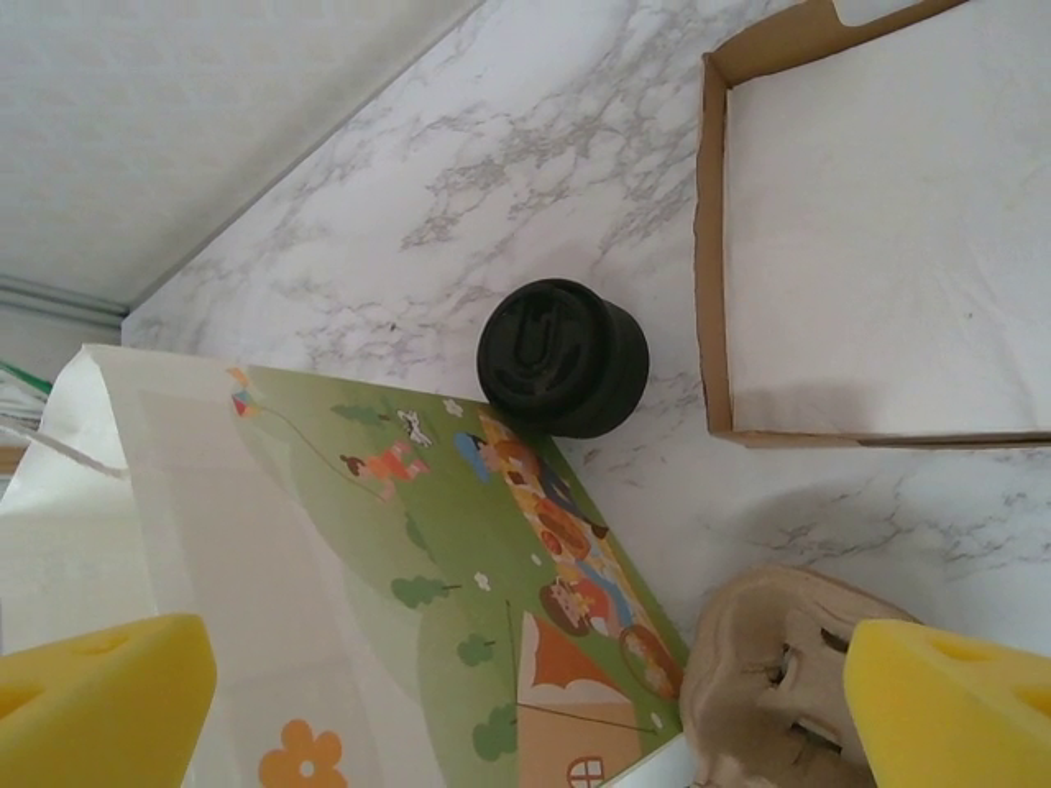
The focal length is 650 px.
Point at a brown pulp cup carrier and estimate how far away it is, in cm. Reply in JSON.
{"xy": [767, 723], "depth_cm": 30.5}
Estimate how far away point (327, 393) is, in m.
0.299
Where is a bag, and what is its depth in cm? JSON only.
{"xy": [429, 614], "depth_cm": 23.7}
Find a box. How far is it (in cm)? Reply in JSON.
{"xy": [805, 33], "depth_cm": 32.1}
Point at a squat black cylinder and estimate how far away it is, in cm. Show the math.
Location: (564, 357)
Opposite edges: (487, 322), (639, 397)
Apparent span = sqrt((639 - 487)^2 + (397 - 322)^2) = 169 px
True span ≈ 10.0 cm
Depth = focal length * true span / apparent span = 650 * 10.0 / 169 = 38.5 cm
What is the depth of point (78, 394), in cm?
23.7
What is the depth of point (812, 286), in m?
0.319
